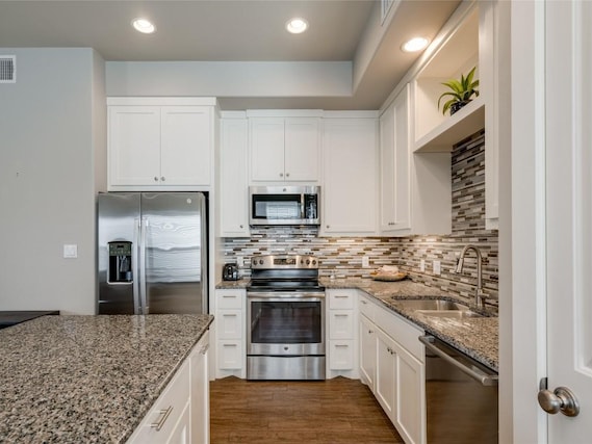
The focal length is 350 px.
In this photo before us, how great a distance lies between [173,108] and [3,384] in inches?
106

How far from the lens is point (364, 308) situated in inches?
116

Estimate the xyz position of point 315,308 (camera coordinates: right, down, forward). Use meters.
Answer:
(0.17, 0.77, 3.11)

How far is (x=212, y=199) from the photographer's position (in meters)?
3.15

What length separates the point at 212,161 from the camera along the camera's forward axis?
316 cm

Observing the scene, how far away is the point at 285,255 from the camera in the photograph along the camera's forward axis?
143 inches

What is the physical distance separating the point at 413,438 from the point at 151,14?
315cm

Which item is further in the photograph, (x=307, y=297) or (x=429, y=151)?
(x=307, y=297)

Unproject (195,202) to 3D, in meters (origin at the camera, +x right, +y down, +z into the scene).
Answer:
(-0.85, -0.17, 2.92)

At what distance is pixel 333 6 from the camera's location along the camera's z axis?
93.3 inches

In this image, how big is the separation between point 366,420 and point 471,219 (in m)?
1.55

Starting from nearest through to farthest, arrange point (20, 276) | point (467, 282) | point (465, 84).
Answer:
point (465, 84) < point (467, 282) < point (20, 276)

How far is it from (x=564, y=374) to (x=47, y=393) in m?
1.24

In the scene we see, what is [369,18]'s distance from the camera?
97.4 inches

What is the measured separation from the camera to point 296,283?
3.30 metres

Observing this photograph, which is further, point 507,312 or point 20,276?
point 20,276

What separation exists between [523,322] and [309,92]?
8.86 feet

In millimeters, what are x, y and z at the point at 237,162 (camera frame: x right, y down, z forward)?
(-579, -588, 3463)

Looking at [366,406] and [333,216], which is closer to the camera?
[366,406]

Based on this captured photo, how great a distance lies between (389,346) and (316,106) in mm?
2263

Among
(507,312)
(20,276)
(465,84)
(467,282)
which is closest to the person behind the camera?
(507,312)

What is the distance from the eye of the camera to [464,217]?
7.97 ft

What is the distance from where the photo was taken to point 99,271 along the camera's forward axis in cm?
285
